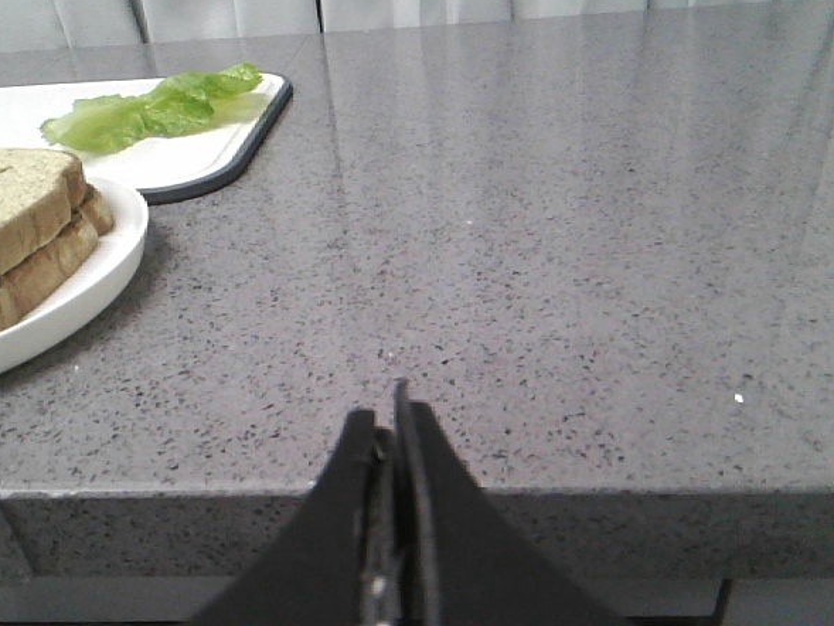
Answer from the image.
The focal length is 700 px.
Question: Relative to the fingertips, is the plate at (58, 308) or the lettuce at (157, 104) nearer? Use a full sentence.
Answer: Comparing the plate at (58, 308) with the lettuce at (157, 104), the fingertips are nearer to the plate.

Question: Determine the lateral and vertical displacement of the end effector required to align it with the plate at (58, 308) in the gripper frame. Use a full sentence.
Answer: In the gripper frame, pointing the fingers straight at the plate at (58, 308) calls for a shift of 4.7 inches left and 1.3 inches down.

